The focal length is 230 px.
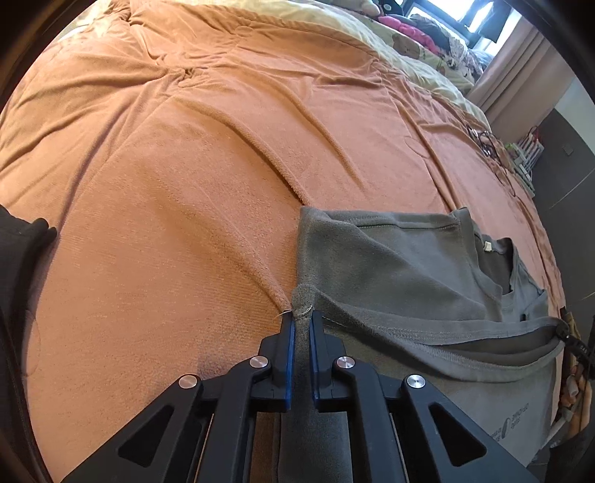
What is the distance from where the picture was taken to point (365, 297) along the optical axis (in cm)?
14.8

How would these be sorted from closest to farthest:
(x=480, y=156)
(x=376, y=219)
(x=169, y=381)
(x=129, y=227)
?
(x=169, y=381) → (x=129, y=227) → (x=376, y=219) → (x=480, y=156)

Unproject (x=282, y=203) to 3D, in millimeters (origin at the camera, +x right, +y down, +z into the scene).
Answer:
(-12, -41, 176)

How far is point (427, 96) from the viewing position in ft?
1.65

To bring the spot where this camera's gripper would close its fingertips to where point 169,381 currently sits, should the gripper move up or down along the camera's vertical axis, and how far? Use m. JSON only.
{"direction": "down", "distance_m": 0.036}

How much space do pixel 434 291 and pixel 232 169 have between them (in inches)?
7.76

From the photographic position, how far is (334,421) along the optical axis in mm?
101

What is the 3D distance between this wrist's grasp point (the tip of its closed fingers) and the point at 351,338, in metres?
0.04

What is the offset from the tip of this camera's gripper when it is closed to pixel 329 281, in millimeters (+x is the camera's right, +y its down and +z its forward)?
(20, -18, 14)

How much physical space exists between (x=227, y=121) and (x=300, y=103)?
114 mm

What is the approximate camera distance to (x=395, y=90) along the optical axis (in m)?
0.45

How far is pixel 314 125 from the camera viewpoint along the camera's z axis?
0.25 metres

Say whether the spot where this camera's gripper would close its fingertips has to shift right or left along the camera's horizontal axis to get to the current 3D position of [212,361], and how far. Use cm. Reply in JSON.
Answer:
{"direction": "left", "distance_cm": 4.8}

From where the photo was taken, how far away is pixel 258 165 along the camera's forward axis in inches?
7.44

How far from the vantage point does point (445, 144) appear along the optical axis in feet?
1.27

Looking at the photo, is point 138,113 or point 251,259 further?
point 138,113

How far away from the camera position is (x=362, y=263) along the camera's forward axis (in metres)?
0.15

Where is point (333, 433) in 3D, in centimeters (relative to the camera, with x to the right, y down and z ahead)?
(2.0, 9.9, 9.8)

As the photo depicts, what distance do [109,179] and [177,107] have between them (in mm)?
130

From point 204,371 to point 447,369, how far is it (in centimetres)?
17.5

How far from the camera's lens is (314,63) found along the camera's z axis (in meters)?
0.38

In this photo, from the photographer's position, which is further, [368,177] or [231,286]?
[368,177]

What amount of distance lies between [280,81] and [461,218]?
33.1 cm

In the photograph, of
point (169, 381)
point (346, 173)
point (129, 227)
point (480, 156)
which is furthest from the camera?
point (480, 156)

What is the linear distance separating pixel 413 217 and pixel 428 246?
0.103 feet

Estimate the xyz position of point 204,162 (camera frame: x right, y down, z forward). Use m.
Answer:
(-0.081, -0.080, 0.174)

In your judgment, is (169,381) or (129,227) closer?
(169,381)
